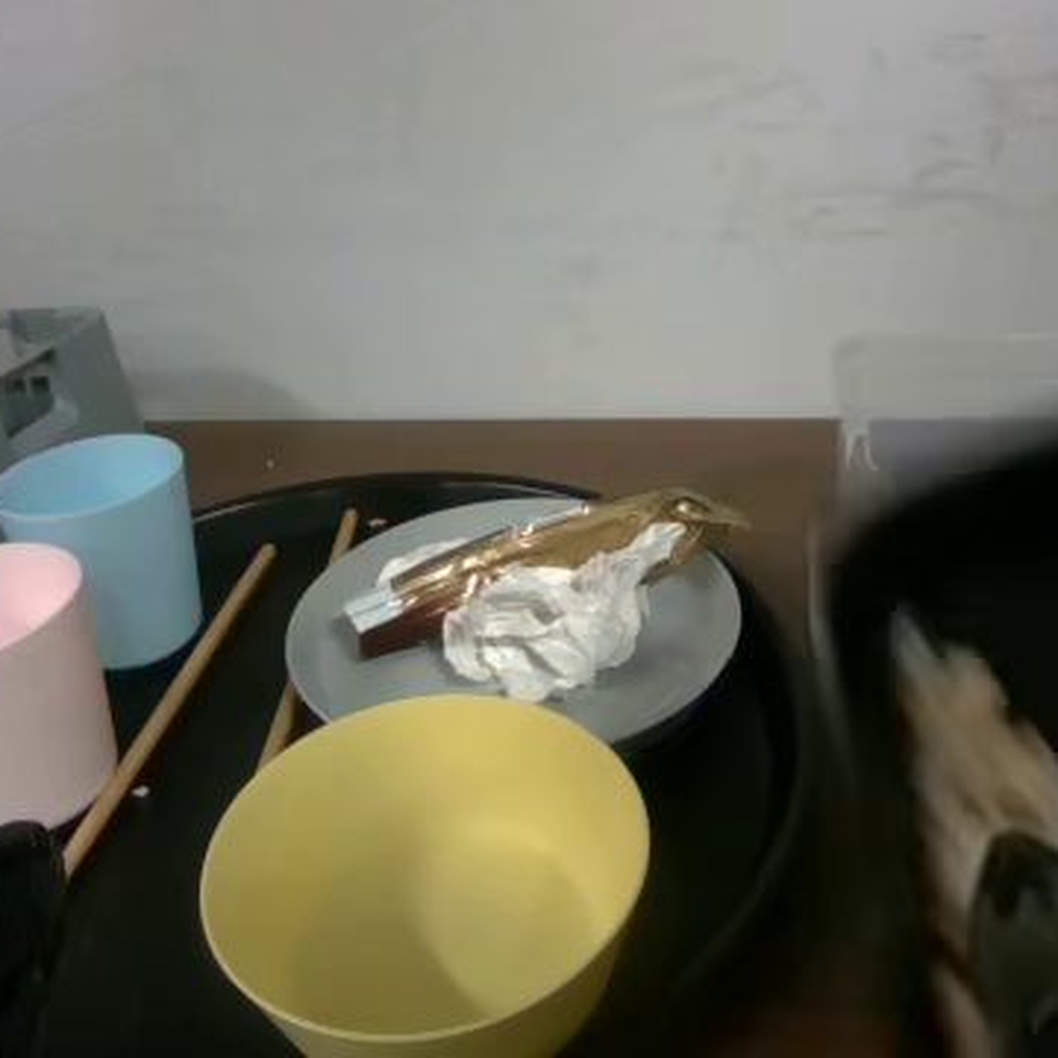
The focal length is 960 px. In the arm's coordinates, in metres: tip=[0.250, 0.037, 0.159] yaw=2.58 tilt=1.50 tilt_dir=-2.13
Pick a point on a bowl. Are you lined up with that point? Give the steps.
Bowl: pixel (424, 865)
Where the gripper would land if lowered straight down: below the image
Error right in the image ≈ -0.041 m
Error up in the image ≈ 0.146 m
Image right, in the arm's axes = (cos(yaw), sin(yaw)) = (cos(2.58), sin(2.58)) = (-0.846, 0.533)
Image up, in the arm's axes = (-sin(yaw), cos(yaw)) = (-0.533, -0.846)
Move = error right × image right + error up × image up = -0.041 × (-0.846, 0.533) + 0.146 × (-0.533, -0.846) = (-0.043, -0.145) m
New position = tip + move = (0.250, 0.037) + (-0.043, -0.145) = (0.207, -0.108) m
Distance to move = √((-0.043)² + (-0.145)²) = 0.151 m
Lined up (within 0.02 m)? 0.151 ≥ 0.02, so no
